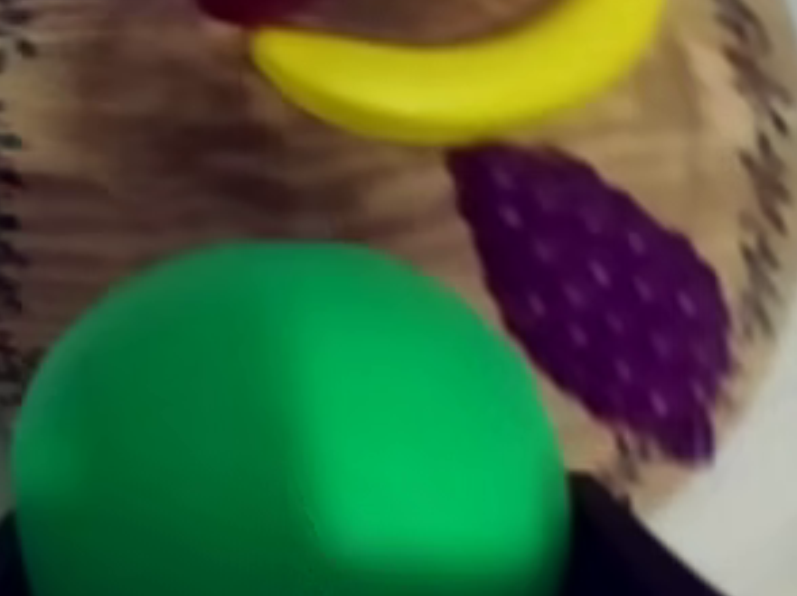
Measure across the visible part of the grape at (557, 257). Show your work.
Actual size ≈ 11.3 cm
Edges: (451, 168), (720, 395)
Size in the image = √((720 − 451)² + (395 − 168)²) = 352 px
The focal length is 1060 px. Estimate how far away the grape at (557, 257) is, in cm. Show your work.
Depth = focal length × actual size / size in the image = 1060 × 11.3 / 352 = 34.0 cm
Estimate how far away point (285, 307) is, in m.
0.10
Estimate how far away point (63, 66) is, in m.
0.31
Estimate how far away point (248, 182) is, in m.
0.33
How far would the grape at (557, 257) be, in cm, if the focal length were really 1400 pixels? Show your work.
Depth = focal length × actual size / size in the image = 1400 × 11.3 / 352 = 44.9 cm
